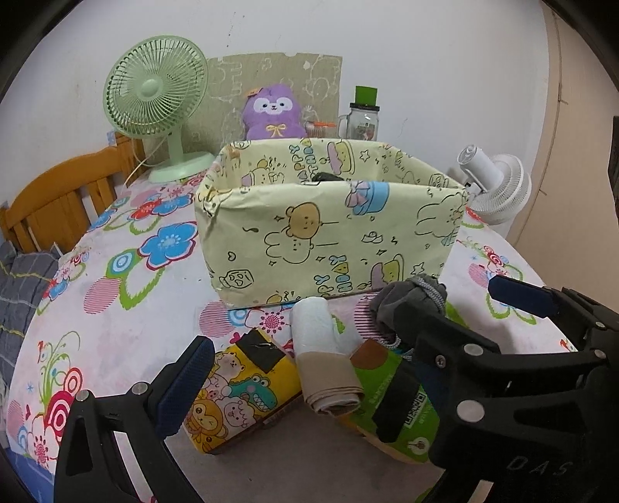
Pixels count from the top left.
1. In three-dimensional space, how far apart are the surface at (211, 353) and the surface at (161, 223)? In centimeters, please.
Just about 26.6 centimeters.
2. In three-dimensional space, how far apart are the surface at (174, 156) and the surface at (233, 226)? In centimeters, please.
Just about 46.9 centimeters.
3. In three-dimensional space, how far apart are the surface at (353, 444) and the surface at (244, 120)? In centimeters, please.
Just about 60.8 centimeters.
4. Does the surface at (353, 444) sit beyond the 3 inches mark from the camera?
yes
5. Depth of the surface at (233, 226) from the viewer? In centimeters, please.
It's roughly 12.4 centimeters from the lens.
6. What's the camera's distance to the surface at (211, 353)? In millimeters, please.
It's roughly 101 millimeters from the lens.
